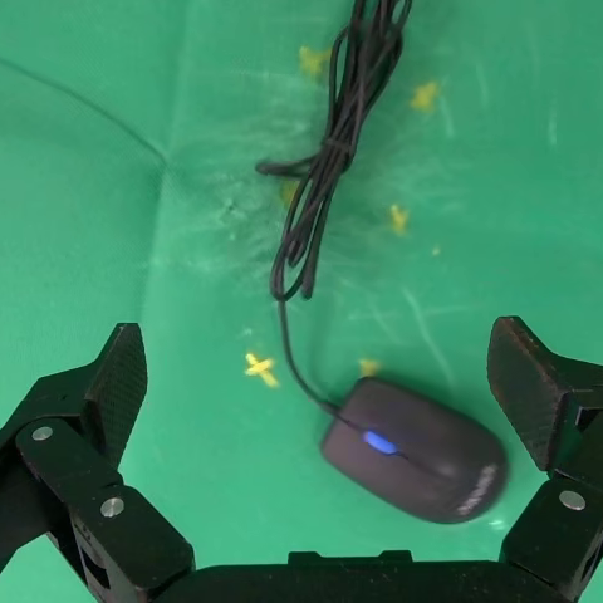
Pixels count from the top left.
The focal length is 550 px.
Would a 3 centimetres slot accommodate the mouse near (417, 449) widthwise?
No.
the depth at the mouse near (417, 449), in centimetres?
29.1 centimetres.
